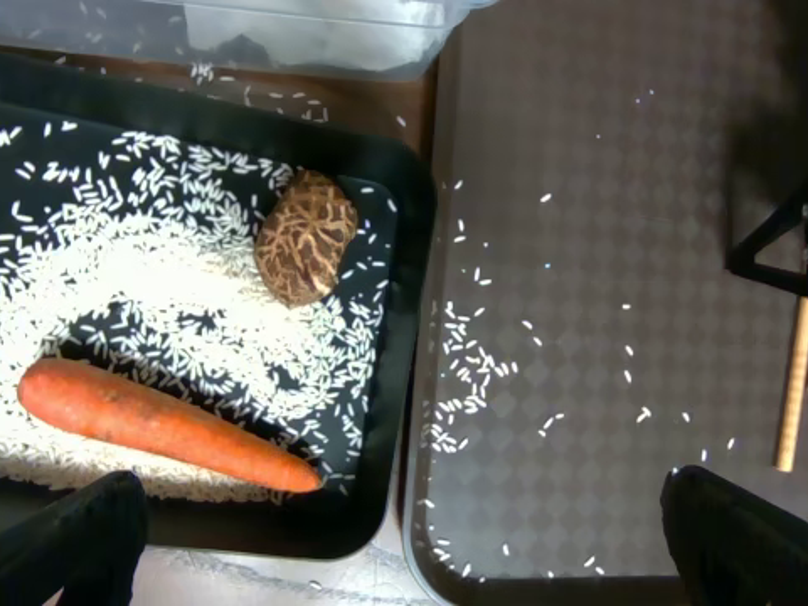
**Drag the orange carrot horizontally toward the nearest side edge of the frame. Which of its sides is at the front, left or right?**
left

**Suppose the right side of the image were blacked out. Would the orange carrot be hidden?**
no

